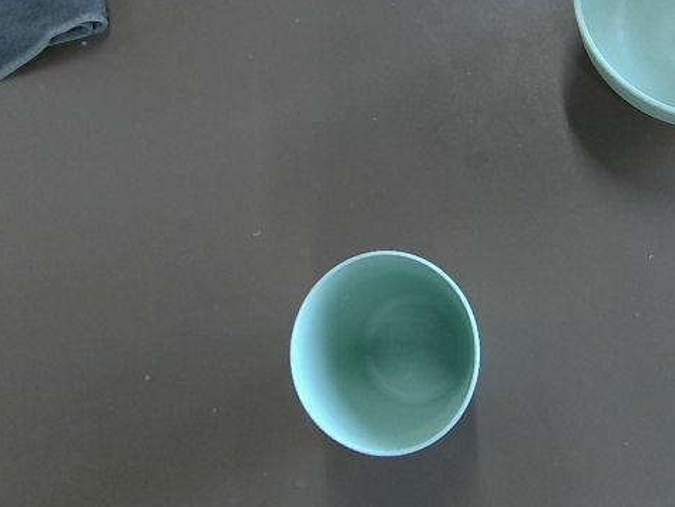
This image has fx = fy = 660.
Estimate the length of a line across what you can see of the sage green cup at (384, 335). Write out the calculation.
Actual span ≈ 7.8 cm
Edges: (384, 251), (384, 456)
Apparent span = 456 - 251 = 205 px
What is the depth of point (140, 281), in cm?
36.6
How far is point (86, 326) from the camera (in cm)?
36.3
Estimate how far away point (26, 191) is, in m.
0.390
